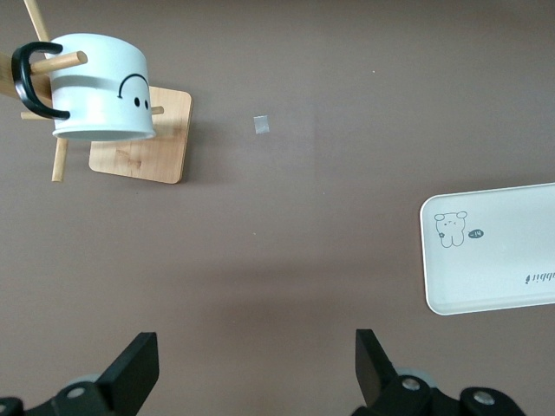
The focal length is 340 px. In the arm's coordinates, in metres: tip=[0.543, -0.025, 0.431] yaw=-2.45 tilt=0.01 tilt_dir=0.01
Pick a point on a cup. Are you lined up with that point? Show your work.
Cup: pixel (101, 97)
Where the gripper would land: (276, 226)
Error right in the picture ~ -0.147 m
Error up in the picture ~ 0.156 m
Picture right, in the arm's axes = (cos(yaw), sin(yaw)) = (cos(-2.45), sin(-2.45)) = (-0.770, -0.638)
Picture up, in the arm's axes = (-sin(yaw), cos(yaw)) = (0.638, -0.770)
Move = error right * picture right + error up * picture up = -0.147 * (-0.770, -0.638) + 0.156 * (0.638, -0.770) = (0.213, -0.026) m
Target = tip + move = (0.543, -0.025) + (0.213, -0.026) = (0.756, -0.051) m
Length of the move = sqrt(0.213**2 + (-0.026)**2) = 0.215 m
Lined up (within 0.02 m)? 0.215 >= 0.02, so no
